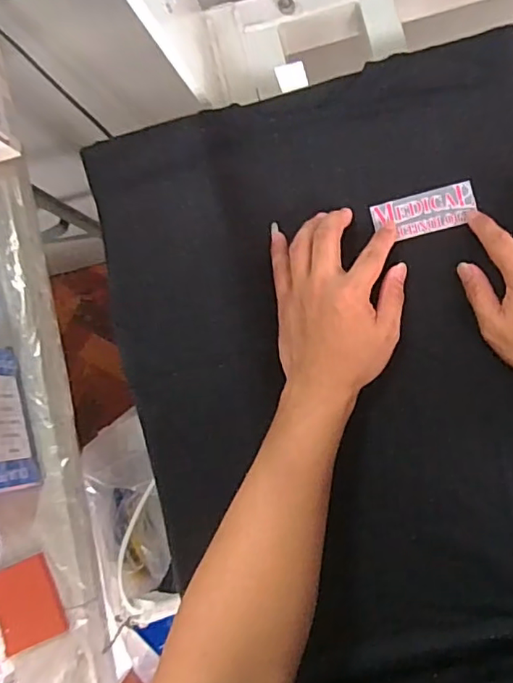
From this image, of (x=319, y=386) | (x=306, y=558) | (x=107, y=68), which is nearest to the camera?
(x=306, y=558)

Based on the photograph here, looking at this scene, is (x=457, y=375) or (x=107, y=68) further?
(x=107, y=68)

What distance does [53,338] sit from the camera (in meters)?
0.729

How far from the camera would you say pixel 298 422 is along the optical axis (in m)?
0.399

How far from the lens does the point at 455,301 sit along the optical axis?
0.423m

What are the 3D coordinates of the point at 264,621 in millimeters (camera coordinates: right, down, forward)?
(10, 175, 331)

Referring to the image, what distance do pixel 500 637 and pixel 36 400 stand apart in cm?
56.1

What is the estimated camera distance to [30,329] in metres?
0.714

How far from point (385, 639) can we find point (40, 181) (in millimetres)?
900

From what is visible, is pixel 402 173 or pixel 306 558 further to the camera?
pixel 402 173

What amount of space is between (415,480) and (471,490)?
47 millimetres

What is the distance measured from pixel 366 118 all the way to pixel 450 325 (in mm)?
207

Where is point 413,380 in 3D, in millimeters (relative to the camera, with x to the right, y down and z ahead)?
(137, 33, 430)

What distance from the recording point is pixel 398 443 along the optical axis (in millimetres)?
430

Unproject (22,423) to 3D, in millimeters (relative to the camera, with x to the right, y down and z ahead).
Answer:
(-246, 96, 675)

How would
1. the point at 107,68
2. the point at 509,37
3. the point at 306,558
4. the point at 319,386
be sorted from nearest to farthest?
the point at 306,558 < the point at 319,386 < the point at 509,37 < the point at 107,68

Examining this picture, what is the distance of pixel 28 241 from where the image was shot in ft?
2.456

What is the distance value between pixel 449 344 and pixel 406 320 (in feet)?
0.136

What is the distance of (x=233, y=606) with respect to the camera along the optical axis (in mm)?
331

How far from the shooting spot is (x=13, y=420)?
26.20 inches

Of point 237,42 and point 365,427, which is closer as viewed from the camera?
point 365,427

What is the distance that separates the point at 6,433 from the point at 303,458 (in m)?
0.392

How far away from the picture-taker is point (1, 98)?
0.726 metres
